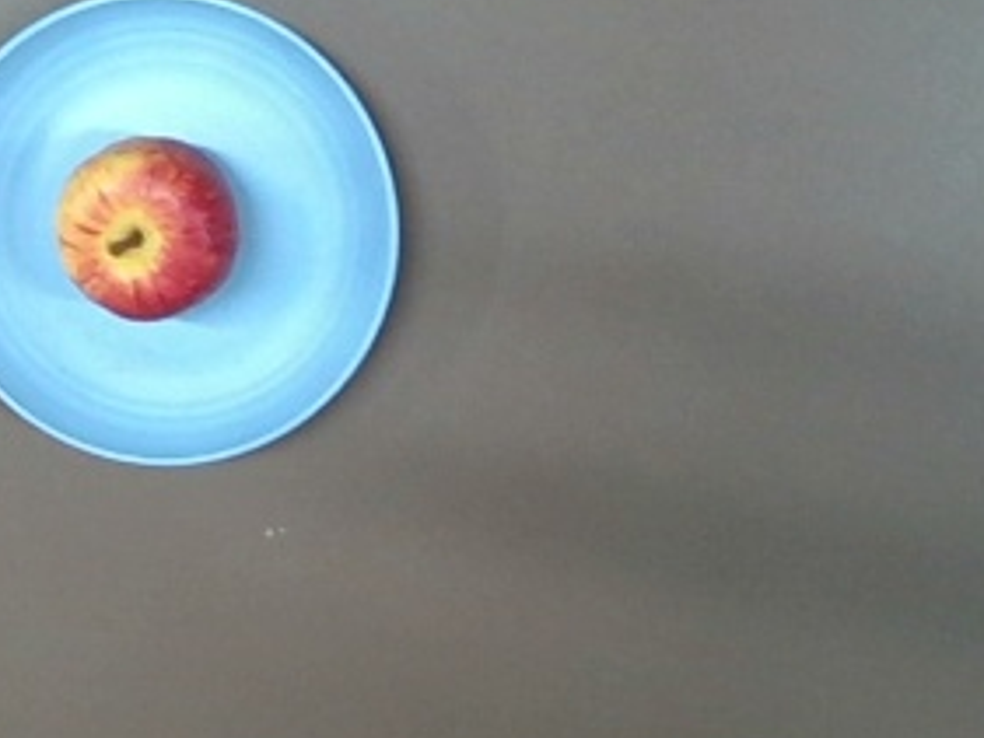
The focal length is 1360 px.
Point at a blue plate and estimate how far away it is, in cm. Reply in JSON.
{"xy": [204, 386], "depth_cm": 59.6}
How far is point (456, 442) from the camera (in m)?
0.603
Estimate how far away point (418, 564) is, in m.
0.615
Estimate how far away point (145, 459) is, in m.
0.592
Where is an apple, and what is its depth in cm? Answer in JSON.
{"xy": [141, 222], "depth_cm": 53.2}
